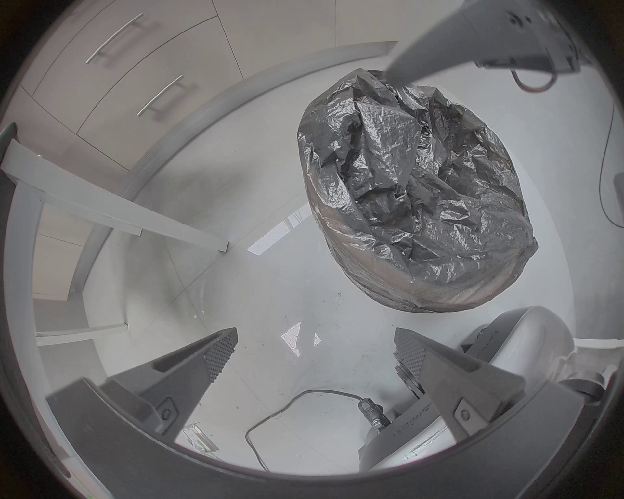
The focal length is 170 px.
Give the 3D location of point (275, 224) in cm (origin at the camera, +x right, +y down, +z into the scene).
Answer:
(-8.4, -5.5, 37.1)

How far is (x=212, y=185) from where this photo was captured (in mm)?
394

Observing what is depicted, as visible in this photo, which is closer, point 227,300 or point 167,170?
point 227,300

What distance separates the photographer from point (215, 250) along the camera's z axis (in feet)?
1.205

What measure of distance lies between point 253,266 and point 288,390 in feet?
0.980

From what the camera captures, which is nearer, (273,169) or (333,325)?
(333,325)

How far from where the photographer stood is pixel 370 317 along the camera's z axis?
0.335m

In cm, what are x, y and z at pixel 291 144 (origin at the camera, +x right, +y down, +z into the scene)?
(-5.6, -28.1, 40.4)

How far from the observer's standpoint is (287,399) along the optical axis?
12.15 inches

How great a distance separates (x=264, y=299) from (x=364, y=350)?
9.61 inches

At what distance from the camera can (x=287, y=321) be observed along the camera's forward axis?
33.8cm

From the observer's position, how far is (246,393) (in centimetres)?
31.1

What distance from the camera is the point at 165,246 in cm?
37.3

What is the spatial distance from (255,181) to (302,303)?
0.311 meters

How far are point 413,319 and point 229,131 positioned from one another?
720mm

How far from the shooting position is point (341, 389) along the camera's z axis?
0.311m

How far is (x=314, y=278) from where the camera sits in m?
0.350

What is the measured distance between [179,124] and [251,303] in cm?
62.0

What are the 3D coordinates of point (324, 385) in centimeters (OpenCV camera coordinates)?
(2.6, 30.6, 31.3)

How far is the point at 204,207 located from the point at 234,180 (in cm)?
10.6

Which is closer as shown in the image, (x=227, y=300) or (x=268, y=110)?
(x=227, y=300)
